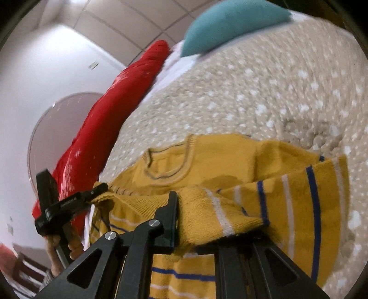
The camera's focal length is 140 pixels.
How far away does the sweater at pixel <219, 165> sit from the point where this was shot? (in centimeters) Around 16.7cm.
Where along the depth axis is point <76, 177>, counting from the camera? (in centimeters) Somewhere near 43.1cm.
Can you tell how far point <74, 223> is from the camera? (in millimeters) The depth is 401mm.
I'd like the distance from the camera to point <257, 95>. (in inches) That's 6.5in.
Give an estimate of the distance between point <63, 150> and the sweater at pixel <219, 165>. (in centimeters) It's about 149.4cm.
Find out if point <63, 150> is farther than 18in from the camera yes
